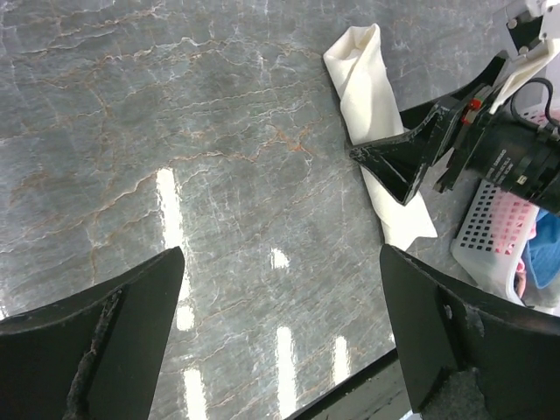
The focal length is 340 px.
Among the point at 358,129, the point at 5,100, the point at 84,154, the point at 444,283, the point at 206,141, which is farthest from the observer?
the point at 358,129

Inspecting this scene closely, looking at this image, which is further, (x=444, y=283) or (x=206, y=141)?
(x=206, y=141)

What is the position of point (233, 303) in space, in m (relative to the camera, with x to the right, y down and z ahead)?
(-0.047, 0.083, 0.310)

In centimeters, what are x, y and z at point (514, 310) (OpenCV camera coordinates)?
(5.3, 2.3, 7.9)

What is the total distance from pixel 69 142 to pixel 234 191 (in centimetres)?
12.4

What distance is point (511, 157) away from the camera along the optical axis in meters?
0.267

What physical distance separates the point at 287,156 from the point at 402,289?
0.705 feet

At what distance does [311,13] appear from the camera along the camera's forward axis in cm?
30.4

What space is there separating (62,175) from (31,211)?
0.028 m

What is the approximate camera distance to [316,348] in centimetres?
39.1

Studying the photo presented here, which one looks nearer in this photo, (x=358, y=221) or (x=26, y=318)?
(x=26, y=318)

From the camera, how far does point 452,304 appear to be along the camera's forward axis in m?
0.085

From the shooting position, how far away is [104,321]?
0.084 m

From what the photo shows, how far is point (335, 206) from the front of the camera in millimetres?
367

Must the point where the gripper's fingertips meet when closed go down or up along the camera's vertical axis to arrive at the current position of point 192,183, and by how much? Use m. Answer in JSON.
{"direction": "up", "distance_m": 0.040}

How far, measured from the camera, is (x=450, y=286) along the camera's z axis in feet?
0.315

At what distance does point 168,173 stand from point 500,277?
0.443m

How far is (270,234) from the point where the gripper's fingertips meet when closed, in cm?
17.3

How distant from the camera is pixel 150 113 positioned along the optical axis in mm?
239

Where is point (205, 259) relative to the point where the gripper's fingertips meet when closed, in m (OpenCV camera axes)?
(-0.065, 0.021, 0.136)

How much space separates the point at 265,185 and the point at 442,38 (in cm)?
31.6

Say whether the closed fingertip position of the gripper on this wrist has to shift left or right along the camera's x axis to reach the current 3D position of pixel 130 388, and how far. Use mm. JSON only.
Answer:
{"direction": "left", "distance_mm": 43}

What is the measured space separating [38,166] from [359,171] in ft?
0.951

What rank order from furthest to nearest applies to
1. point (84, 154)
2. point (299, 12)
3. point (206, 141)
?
point (299, 12) → point (206, 141) → point (84, 154)

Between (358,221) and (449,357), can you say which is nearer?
(449,357)

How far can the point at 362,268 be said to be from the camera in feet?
1.364

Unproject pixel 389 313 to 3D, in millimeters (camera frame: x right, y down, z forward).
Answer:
(42, 41, 136)
